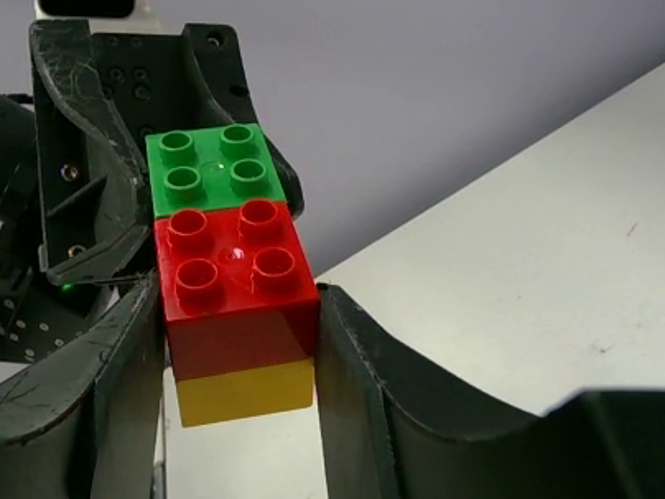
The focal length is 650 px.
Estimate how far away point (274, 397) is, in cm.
15.0
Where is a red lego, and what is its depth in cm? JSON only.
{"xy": [239, 293], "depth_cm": 13.3}
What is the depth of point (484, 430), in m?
0.064
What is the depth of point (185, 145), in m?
0.166
